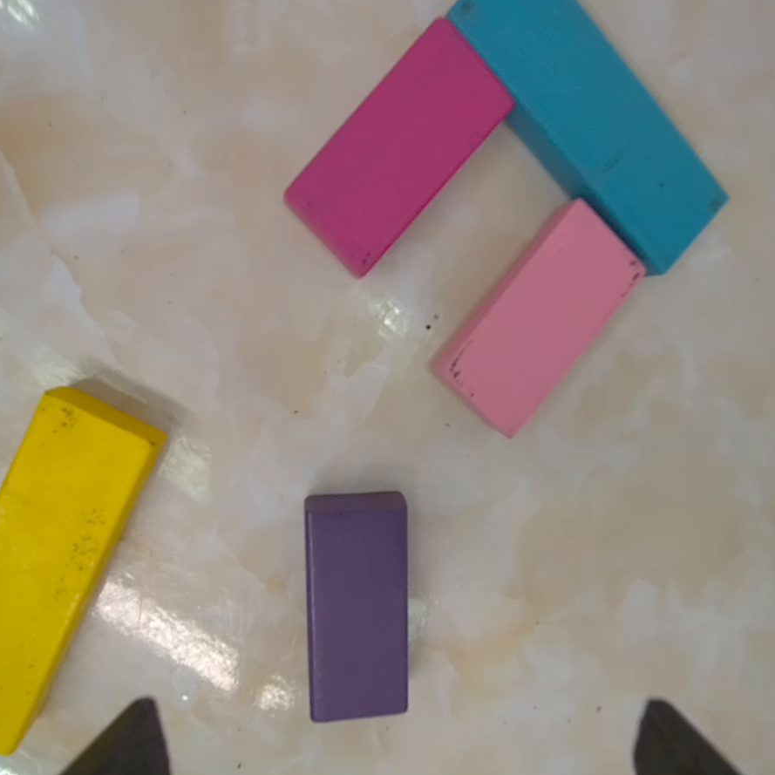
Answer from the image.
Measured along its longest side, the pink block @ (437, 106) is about 6.2 cm.
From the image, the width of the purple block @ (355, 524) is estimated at 2.8 cm.
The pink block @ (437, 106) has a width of 2.9 cm.
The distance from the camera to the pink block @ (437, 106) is 15.6 cm.
